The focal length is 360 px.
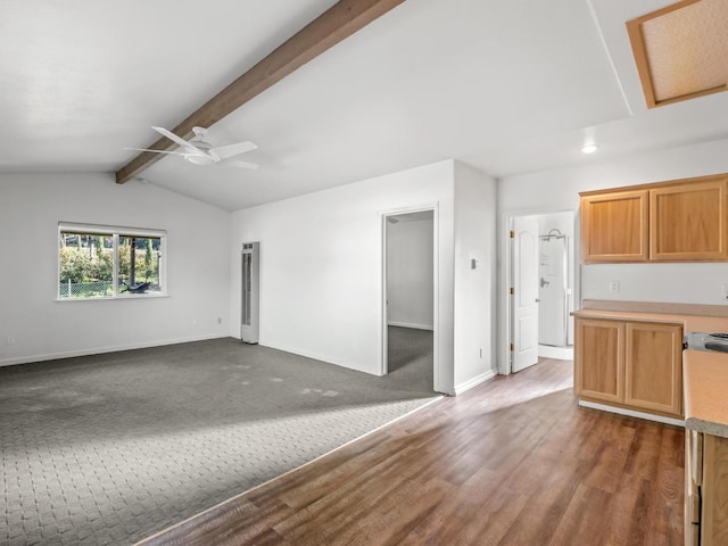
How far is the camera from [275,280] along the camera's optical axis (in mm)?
6527

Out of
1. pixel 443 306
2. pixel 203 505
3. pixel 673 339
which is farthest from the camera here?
pixel 443 306

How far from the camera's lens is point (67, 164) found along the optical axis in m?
5.24

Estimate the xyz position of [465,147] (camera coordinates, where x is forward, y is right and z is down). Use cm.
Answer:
(367, 103, -127)

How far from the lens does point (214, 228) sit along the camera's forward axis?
7.49m

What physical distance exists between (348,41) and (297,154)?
83.1 inches

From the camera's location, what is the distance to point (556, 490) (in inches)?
88.9

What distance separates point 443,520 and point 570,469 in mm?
1100

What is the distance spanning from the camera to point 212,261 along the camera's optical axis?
7480 millimetres

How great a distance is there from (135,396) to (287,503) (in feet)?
9.15

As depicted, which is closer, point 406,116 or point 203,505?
point 203,505

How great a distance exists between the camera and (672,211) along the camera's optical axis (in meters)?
3.38

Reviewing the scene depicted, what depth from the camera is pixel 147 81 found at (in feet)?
9.90

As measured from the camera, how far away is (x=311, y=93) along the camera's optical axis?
316 centimetres

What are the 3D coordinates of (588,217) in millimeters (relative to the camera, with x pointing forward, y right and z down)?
(3871, 2384, -585)

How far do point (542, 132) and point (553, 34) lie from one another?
3.76 feet

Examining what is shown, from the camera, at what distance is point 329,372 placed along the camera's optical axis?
16.2 feet

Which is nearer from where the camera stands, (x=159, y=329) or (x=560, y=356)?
(x=560, y=356)

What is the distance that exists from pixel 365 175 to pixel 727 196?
3.56 m

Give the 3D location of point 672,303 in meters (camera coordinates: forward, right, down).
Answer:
(3.55, 3.01, 0.29)

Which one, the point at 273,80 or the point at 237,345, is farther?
the point at 237,345

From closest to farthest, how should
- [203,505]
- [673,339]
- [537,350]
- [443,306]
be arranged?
[203,505] → [673,339] → [443,306] → [537,350]

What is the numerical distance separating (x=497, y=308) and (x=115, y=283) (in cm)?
629
